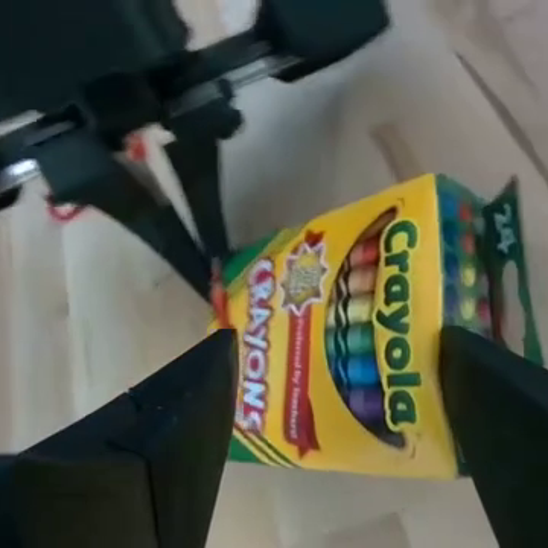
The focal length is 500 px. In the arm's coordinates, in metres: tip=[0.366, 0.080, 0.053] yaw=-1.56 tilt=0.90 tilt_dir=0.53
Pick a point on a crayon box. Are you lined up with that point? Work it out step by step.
Crayon box: at (353, 353)
Spot straight below the gripper: (365, 363)
Offset right in the image ≈ -0.003 m
Offset up in the image ≈ 0.003 m
Image right, in the arm's axes = (cos(yaw), sin(yaw)) = (cos(-1.56), sin(-1.56)) = (0.011, -1.000)
Image up, in the arm's axes = (-sin(yaw), cos(yaw)) = (1.000, 0.011)
Move = offset right × image right + offset up × image up = -0.003 × (0.011, -1.000) + 0.003 × (1.000, 0.011) = (0.003, 0.003) m
Goal = tip + move = (0.366, 0.080) + (0.003, 0.003) = (0.369, 0.083) m
Length of the move = √(0.003² + 0.003²) = 0.004 m
Lined up (within 0.02 m)? 0.004 < 0.02, so yes
